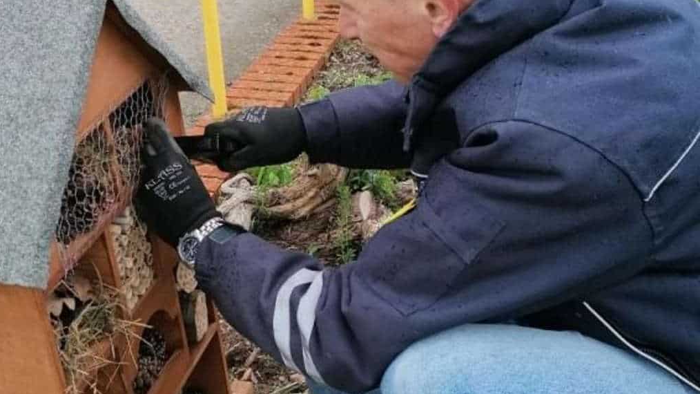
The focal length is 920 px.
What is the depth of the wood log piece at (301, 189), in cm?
285.9
